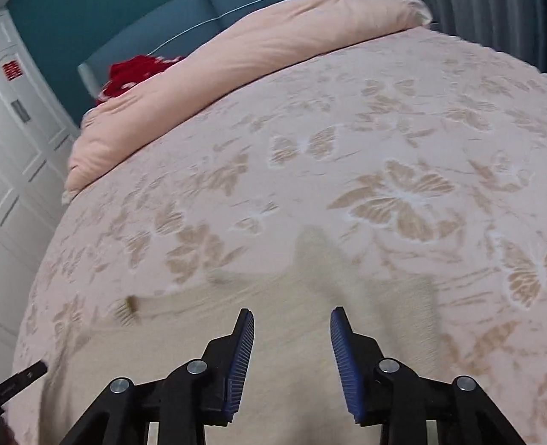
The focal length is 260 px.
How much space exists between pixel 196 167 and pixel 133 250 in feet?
0.682

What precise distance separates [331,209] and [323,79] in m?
0.508

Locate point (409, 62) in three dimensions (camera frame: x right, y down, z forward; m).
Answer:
(0.367, -0.462, 0.572)

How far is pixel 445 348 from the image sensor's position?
155mm

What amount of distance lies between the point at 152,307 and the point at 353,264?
0.244 meters

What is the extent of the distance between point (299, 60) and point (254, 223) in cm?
80.2

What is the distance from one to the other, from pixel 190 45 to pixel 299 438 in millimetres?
1810

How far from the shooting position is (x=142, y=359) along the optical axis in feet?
0.812

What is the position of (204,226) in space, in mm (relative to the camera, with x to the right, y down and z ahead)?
(-100, 5, 373)

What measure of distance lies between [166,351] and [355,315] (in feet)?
0.651

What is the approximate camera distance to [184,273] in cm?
32.4

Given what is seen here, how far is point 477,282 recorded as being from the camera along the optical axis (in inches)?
6.99

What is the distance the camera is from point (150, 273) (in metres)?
0.355

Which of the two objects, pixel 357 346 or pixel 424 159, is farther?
pixel 424 159

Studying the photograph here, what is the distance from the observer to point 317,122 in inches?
18.26

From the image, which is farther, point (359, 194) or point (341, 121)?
point (341, 121)

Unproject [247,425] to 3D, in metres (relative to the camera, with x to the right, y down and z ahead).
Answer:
(-0.024, 0.159, 0.164)

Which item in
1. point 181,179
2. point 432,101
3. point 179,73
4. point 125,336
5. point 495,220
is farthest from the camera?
point 179,73

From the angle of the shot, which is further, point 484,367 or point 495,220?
point 495,220

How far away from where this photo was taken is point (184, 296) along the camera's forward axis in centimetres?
28.5

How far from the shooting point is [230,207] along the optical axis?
38.0 cm

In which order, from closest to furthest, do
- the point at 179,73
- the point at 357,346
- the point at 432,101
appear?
the point at 357,346 < the point at 432,101 < the point at 179,73

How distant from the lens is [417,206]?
25.8 cm
